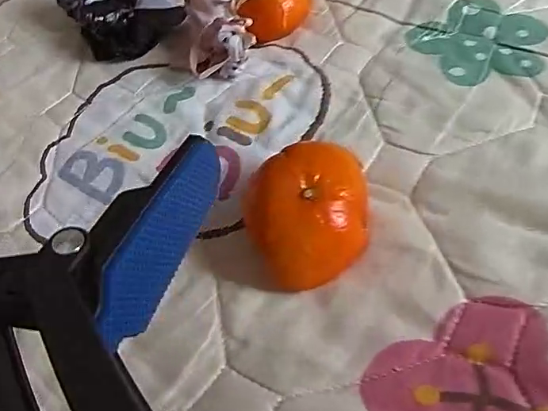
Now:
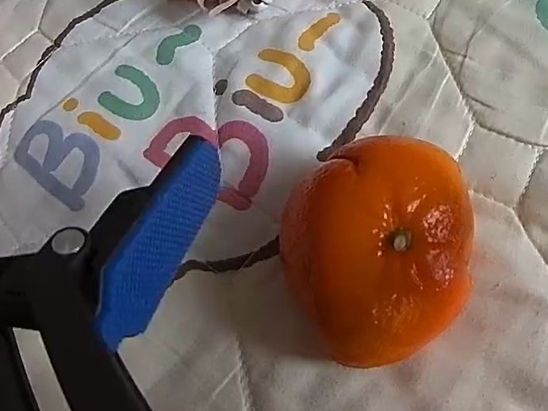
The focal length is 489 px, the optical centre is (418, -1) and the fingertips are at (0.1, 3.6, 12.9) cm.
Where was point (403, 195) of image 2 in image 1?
[314, 170]
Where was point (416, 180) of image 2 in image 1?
[324, 163]
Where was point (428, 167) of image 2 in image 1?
[332, 156]
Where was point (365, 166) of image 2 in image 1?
[293, 155]
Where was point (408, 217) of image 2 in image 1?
[315, 180]
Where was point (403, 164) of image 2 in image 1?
[316, 154]
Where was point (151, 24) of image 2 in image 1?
[158, 87]
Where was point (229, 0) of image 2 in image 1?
[213, 67]
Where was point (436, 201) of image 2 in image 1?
[336, 175]
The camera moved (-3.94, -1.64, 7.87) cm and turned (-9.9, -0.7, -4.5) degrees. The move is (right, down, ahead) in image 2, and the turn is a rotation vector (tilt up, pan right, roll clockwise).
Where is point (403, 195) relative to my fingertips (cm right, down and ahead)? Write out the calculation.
Match in image 1: (314, 170)
Lens distortion: significant, but it mostly cancels in the depth
Corrected for the turn = (314, 170) rotated by (9.9, 0.7, 4.5) degrees = (315, 72)
Parallax in y = 72 - 195 = -123 px
Pixels from centre = 72 - (-1) = 73 px
Depth = (focal length * move down - pixels from centre * move ahead) / parallax = (489 * (-1.64) - 73 * 7.87) / (-123) = (-801.96 - 574.51) / (-123) = -1376.47 / (-123) = 11.2 cm
Right of the camera: about -0.4 cm
Down from the camera: about 4.8 cm
From the fingertips = (right, down, depth) - fingertips = (-0.4, 4.8, 11.2) - (0.1, 3.6, 12.9) = (-0.5, 1.2, -1.7) cm
Is that point where the fingertips would close? yes
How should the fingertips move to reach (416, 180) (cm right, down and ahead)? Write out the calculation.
Match in image 1: (324, 163)
Lens distortion: small
Corrected for the turn = (324, 163) rotated by (9.9, 0.7, 4.5) degrees = (325, 66)
Parallax in y = 66 - 180 = -114 px
Pixels from centre = 66 - (-1) = 67 px
Depth = (focal length * move down - pixels from centre * move ahead) / parallax = (489 * (-1.64) - 67 * 7.87) / (-114) = (-801.96 - 527.29) / (-114) = -1329.25 / (-114) = 11.7 cm
Right of the camera: about 0.0 cm
Down from the camera: about 4.6 cm
From the fingertips = (right, down, depth) - fingertips = (0.0, 4.6, 11.7) - (0.1, 3.6, 12.9) = (-0.1, 1.0, -1.2) cm
Is that point where the fingertips would close? yes
